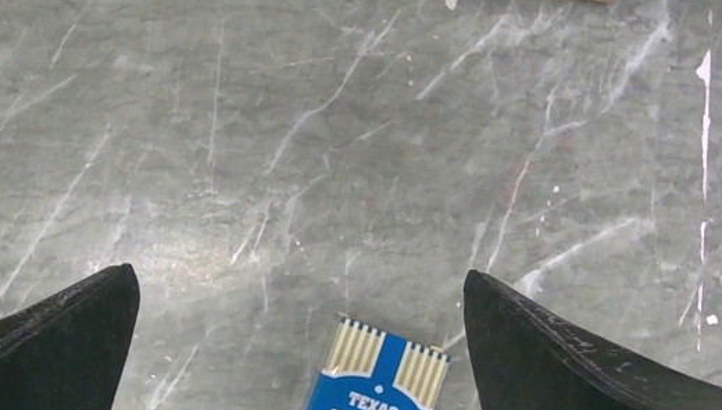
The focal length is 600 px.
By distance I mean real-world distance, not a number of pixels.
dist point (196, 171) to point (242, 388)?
0.125 m
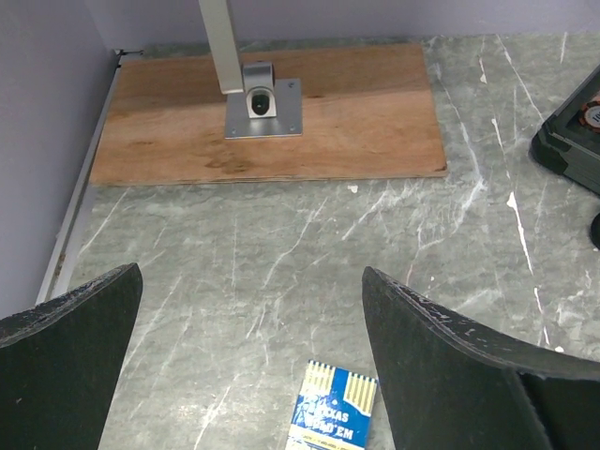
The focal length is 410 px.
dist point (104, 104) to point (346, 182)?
0.389 m
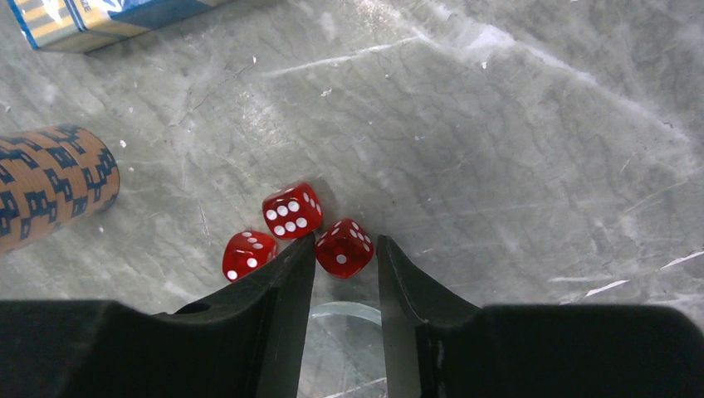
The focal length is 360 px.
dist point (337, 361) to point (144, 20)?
0.161 m
